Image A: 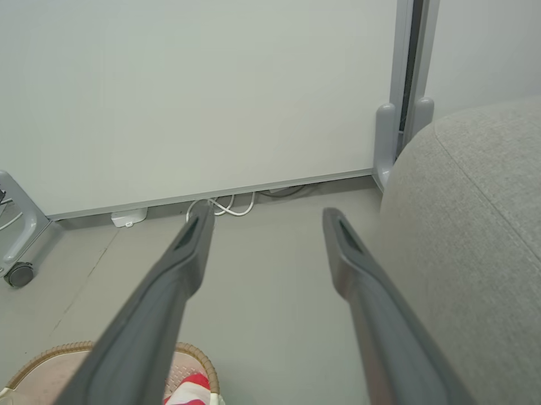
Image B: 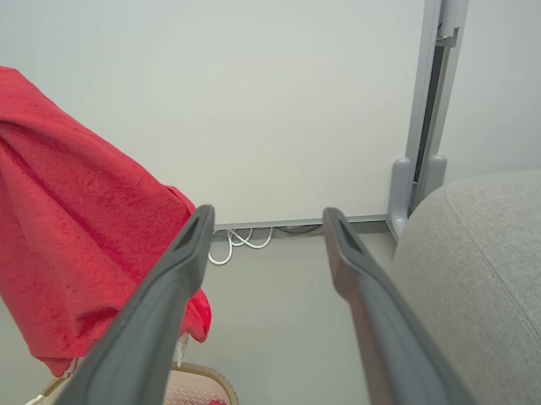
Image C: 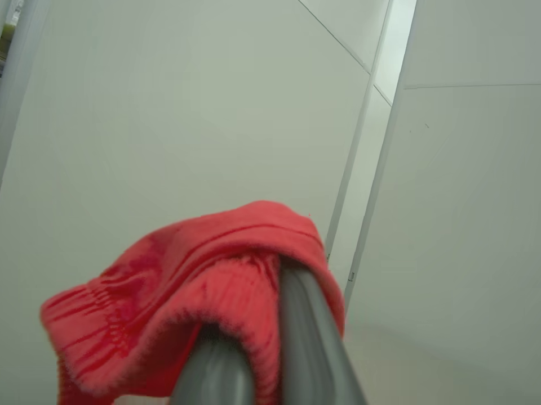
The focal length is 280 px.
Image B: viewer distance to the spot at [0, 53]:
558 millimeters
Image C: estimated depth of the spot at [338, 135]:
1022 millimeters
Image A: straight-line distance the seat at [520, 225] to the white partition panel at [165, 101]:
593 millimeters
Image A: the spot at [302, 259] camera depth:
610 millimeters
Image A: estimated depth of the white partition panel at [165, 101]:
569 millimeters
